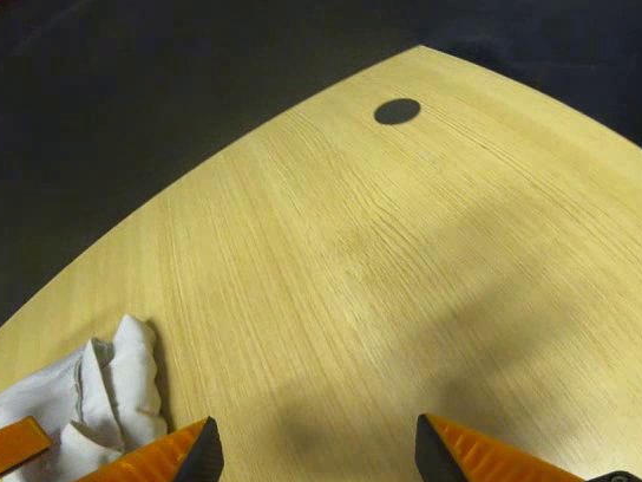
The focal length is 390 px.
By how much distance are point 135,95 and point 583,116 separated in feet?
1.61

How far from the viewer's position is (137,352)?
29.3cm

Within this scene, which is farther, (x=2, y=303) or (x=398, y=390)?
(x=2, y=303)

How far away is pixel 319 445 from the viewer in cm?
21.2

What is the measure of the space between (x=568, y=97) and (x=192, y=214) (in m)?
0.57

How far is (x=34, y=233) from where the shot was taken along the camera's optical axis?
460 mm

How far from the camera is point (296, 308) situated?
0.29 m

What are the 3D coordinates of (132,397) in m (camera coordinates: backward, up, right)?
(-0.259, -0.144, -0.155)

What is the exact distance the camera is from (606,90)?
417mm

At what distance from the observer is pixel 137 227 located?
1.587 feet

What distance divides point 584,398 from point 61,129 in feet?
1.91

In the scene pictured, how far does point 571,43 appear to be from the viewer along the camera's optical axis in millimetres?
394

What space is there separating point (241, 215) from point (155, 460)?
0.32 m

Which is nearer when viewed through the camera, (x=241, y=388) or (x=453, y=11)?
(x=241, y=388)

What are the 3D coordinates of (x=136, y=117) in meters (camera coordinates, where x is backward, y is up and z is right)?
(-0.417, 0.182, -0.231)

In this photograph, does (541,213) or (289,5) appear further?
(289,5)

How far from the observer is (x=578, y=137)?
0.874 ft

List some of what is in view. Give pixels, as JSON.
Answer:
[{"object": "trousers", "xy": [87, 403]}]
